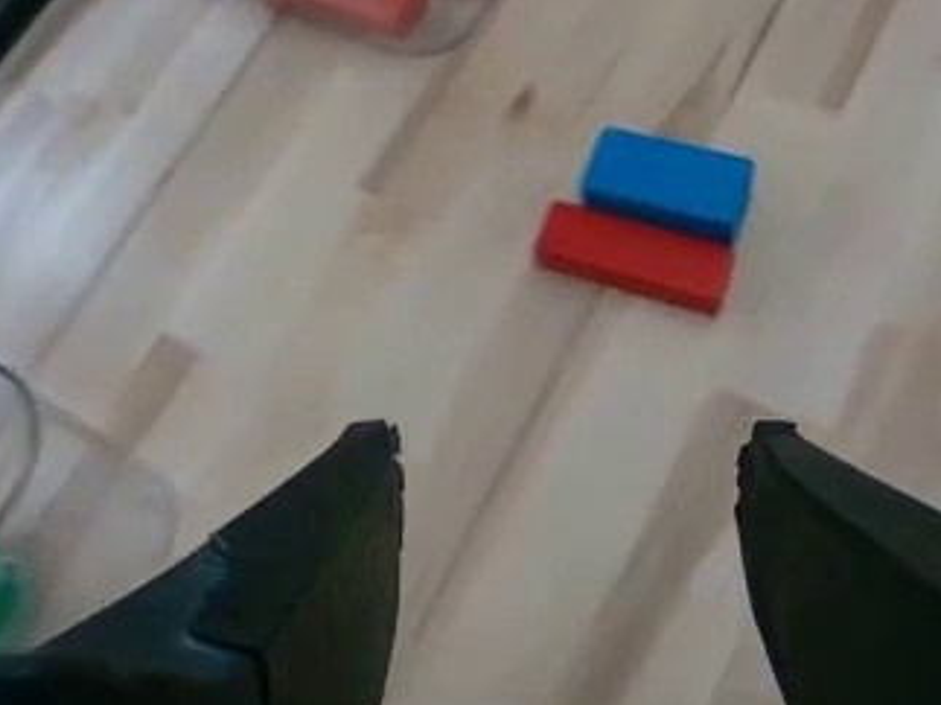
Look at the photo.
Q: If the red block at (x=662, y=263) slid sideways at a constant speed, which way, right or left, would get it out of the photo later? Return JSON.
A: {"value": "left"}
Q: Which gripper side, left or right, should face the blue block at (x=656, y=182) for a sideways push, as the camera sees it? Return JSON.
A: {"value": "right"}
